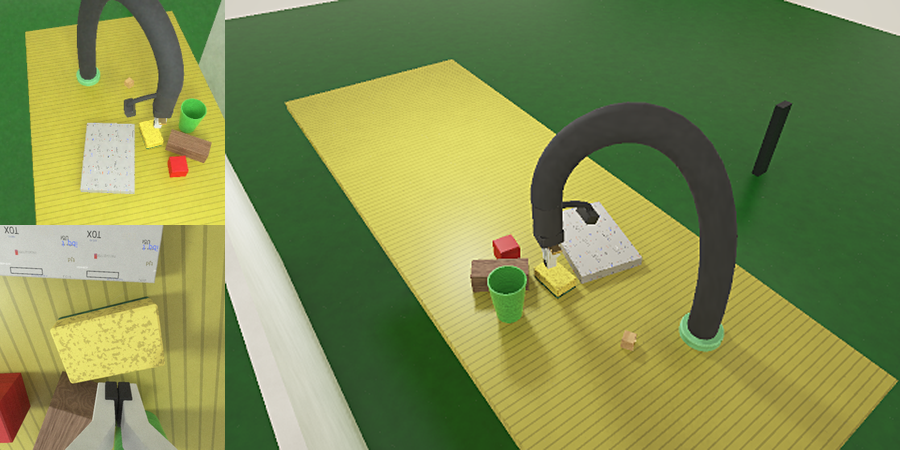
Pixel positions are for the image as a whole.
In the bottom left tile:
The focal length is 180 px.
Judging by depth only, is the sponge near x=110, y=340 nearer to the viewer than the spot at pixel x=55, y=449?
yes
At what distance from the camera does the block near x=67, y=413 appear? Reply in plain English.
Approximately 152 mm.
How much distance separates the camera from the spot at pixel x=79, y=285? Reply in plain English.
159 mm.
